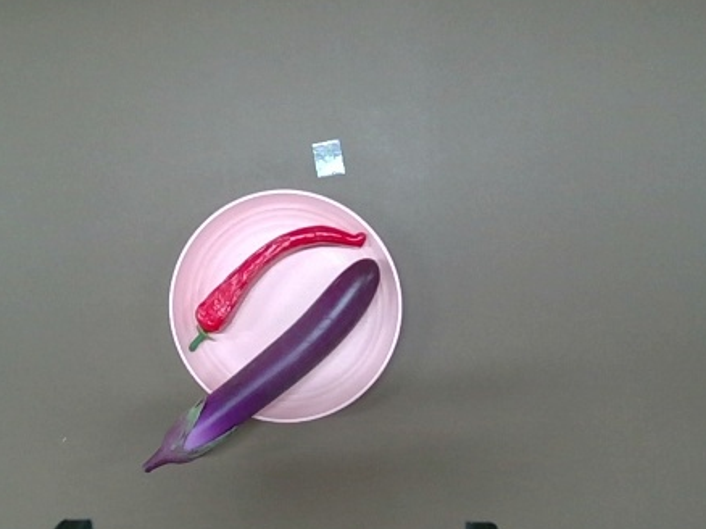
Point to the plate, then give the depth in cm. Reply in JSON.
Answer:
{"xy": [342, 371], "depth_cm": 54.2}

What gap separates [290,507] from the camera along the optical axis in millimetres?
553

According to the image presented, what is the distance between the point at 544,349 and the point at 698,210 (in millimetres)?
177

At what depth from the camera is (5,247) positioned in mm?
546

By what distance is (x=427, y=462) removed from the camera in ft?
1.817

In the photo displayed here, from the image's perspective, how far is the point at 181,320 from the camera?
52.5cm

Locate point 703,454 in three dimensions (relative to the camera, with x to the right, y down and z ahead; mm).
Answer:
(310, 168, 556)

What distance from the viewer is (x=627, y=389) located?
1.820ft

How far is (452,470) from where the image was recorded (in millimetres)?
554

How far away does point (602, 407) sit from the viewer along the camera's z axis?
21.84 inches

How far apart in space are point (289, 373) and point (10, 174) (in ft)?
1.016

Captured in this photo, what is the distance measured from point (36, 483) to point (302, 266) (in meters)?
0.318

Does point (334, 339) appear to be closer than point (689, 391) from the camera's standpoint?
Yes

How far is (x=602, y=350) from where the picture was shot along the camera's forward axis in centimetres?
55.4

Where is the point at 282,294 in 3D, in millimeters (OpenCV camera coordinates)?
(-62, 27, 547)

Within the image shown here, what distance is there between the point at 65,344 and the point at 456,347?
1.153ft
